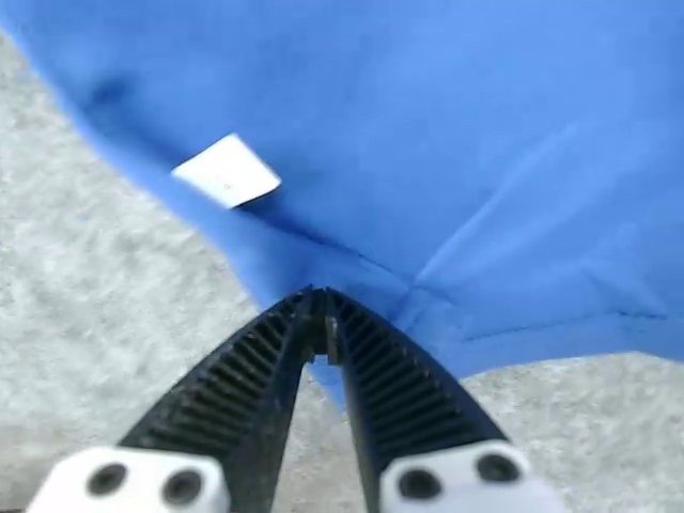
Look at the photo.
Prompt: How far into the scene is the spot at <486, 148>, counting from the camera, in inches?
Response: 4.9 in.

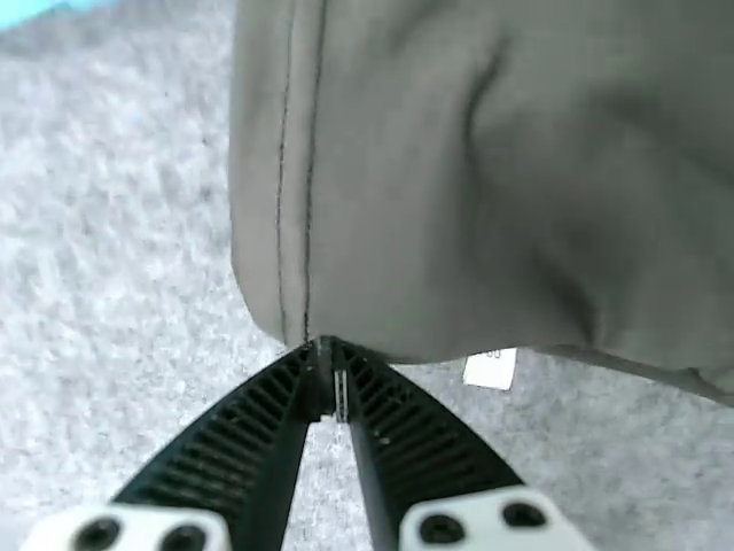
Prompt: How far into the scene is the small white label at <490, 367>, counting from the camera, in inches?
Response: 6.5 in.

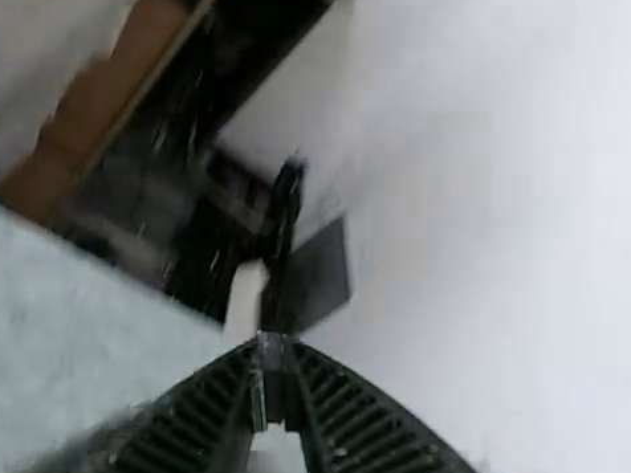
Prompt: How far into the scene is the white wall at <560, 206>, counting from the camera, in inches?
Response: 29.8 in.

